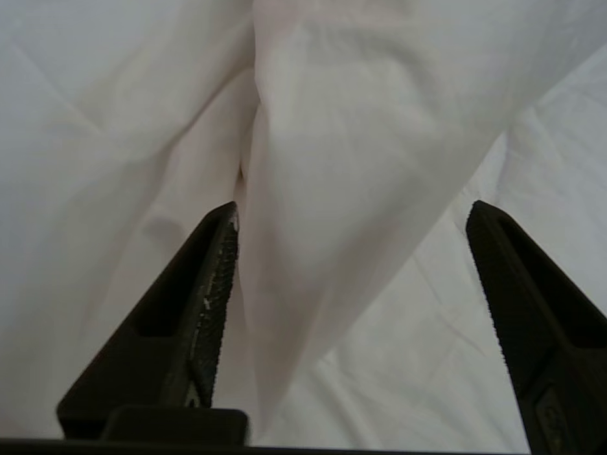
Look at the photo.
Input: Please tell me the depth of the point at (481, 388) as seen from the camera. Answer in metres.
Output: 0.250
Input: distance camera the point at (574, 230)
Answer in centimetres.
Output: 30.4
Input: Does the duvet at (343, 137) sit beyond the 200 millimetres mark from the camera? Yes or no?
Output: no
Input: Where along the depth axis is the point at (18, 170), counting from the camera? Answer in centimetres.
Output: 15.1
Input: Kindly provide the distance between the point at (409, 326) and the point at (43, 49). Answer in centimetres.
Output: 23.3
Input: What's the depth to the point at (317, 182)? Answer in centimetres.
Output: 13.0
